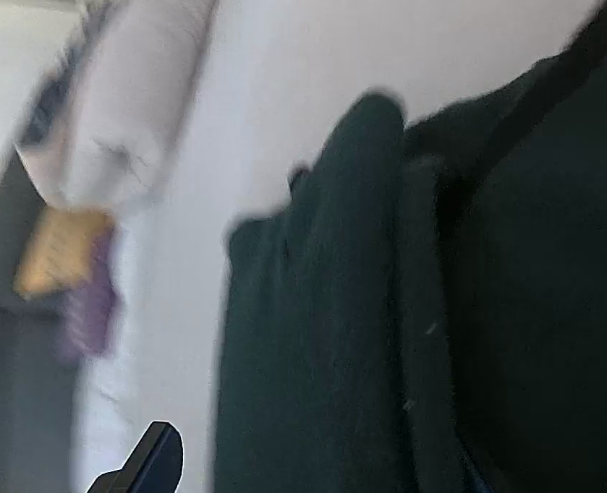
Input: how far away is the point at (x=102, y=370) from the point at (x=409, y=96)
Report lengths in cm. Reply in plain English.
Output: The estimated distance from the point at (x=102, y=370) to the point at (x=409, y=96) is 123.3 cm.
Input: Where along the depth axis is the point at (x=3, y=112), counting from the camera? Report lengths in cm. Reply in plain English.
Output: The photo places the point at (x=3, y=112) at a depth of 192.6 cm.
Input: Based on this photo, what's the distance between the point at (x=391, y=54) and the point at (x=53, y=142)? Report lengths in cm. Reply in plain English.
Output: The real-world distance between the point at (x=391, y=54) and the point at (x=53, y=142) is approximately 105.2 cm.
